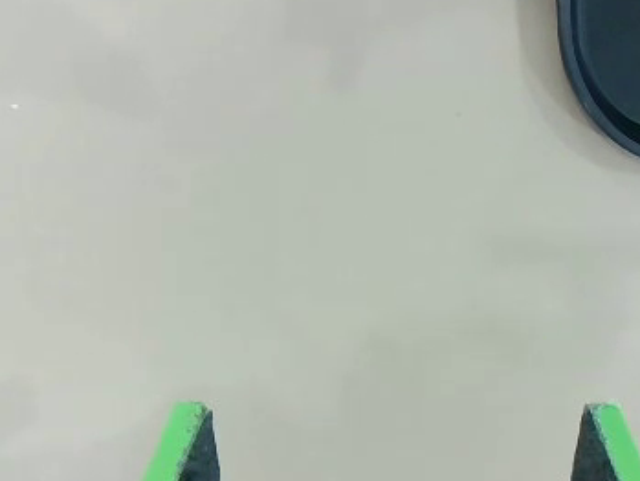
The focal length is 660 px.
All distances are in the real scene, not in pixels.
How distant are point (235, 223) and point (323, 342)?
6.5cm

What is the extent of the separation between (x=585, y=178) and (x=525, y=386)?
0.335 ft

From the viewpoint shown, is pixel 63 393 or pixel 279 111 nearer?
pixel 279 111

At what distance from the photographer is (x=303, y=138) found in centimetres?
26.9

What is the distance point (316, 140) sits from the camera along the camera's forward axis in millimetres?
269

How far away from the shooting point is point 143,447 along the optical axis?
0.30 meters

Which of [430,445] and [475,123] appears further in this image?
[430,445]

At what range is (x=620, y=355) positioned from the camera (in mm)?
298

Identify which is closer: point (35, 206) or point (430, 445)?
point (35, 206)

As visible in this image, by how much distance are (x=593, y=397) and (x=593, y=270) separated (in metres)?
0.07

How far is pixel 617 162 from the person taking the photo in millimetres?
275

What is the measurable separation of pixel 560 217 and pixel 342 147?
0.333 feet

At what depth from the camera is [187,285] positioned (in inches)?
11.05

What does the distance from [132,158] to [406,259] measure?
123 millimetres

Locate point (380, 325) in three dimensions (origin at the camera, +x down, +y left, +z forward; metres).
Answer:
(0.037, -0.026, 0.289)

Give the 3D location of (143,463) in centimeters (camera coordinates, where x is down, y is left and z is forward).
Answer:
(10.6, 8.7, 30.1)

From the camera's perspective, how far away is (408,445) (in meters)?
0.30

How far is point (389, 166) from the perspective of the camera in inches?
10.74

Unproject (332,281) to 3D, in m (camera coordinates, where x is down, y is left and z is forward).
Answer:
(0.018, -0.005, 0.283)

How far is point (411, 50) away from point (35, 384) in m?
0.23

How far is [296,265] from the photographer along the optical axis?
28.1cm
